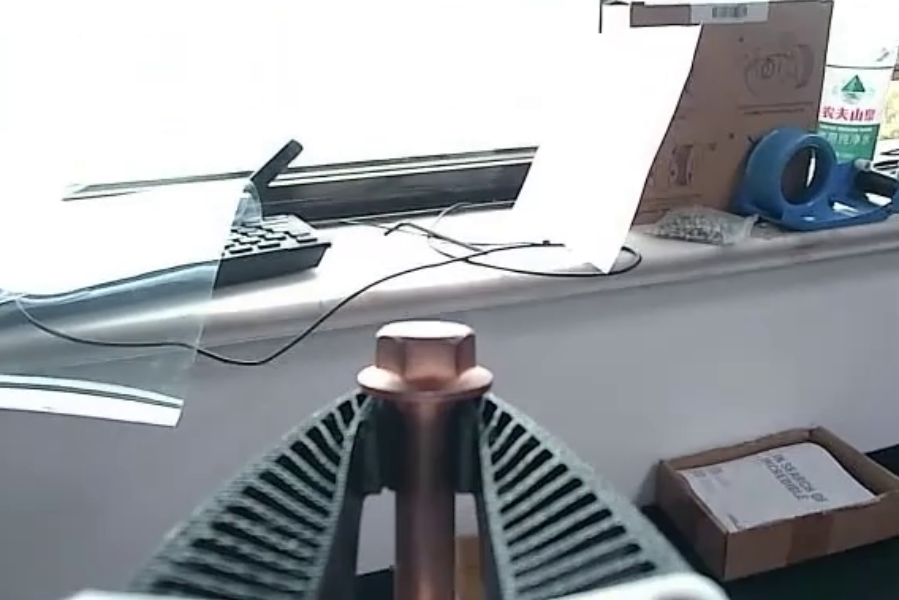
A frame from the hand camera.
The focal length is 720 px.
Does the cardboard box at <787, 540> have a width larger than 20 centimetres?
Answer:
No.
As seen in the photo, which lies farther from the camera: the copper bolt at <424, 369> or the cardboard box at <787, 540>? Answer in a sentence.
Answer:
Out of the copper bolt at <424, 369> and the cardboard box at <787, 540>, the one further from the camera is the cardboard box.
